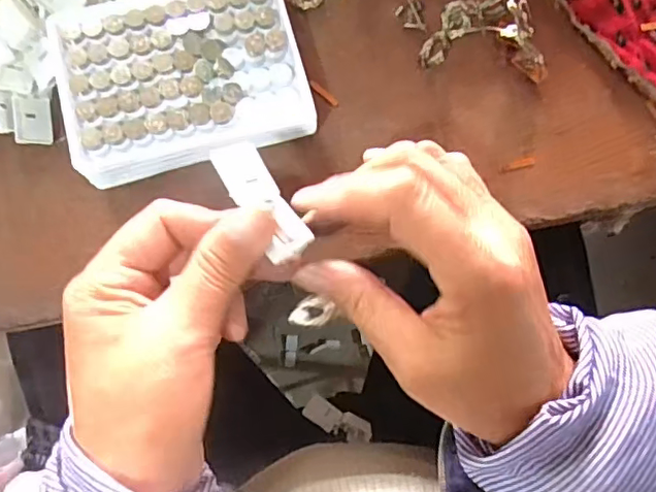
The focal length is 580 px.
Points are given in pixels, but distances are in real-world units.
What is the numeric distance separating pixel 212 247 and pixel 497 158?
198mm

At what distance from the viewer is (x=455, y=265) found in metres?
0.205

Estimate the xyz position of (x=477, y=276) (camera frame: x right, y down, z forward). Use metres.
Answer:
(0.053, 0.011, 0.206)

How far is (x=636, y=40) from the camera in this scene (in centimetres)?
36.6

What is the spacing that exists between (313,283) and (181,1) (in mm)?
190

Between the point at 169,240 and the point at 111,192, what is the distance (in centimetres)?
10.4

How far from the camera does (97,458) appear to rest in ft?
0.673

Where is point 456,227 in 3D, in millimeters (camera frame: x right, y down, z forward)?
(45, -6, 205)

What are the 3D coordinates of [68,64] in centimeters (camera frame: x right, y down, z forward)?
(-14.2, -9.9, 31.3)

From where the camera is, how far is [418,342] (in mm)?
225

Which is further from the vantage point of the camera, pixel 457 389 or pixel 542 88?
pixel 542 88

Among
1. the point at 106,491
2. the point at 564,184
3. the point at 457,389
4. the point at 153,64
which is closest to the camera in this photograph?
the point at 106,491

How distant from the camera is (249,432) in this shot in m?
0.588

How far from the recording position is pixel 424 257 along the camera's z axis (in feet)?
0.686

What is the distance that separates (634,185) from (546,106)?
0.230ft

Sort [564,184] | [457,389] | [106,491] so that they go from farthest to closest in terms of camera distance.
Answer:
[564,184]
[457,389]
[106,491]

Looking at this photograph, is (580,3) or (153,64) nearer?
(153,64)

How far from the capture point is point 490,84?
36.0 cm

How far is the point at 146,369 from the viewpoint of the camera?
0.210m

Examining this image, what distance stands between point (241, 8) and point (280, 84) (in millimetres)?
50

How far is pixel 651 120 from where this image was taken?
0.360 metres

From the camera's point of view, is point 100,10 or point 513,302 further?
point 100,10
